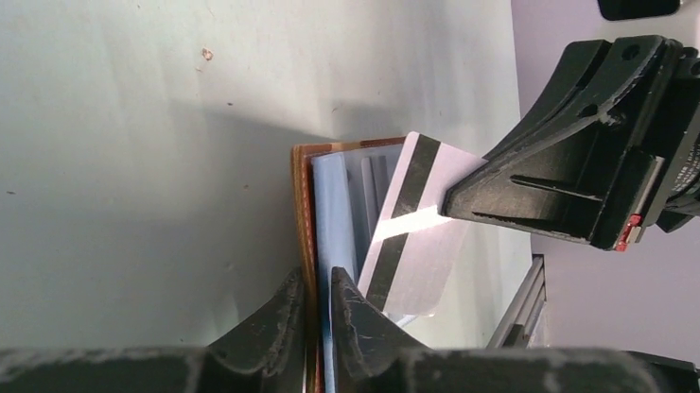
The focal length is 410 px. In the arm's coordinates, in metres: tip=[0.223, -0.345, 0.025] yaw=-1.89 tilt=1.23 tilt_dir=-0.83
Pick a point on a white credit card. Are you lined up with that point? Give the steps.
White credit card: at (411, 259)
Spot straight below the gripper: (278, 275)
Gap right in the image ≈ 0.068 m
Gap up in the image ≈ 0.007 m
Image right, in the arm's axes = (cos(yaw), sin(yaw)) = (cos(-1.89), sin(-1.89)) = (-0.314, -0.949)
Image up, in the arm's axes = (-sin(yaw), cos(yaw)) = (0.949, -0.314)
Move = gap right · image right + gap up · image up = 0.068 · (-0.314, -0.949) + 0.007 · (0.949, -0.314) = (-0.015, -0.067) m
Goal = tip + move = (0.223, -0.345) + (-0.015, -0.067) = (0.208, -0.412) m
Length of the move = √((-0.015)² + (-0.067)²) = 0.069 m
Lined up (within 0.02 m)? 0.069 ≥ 0.02, so no
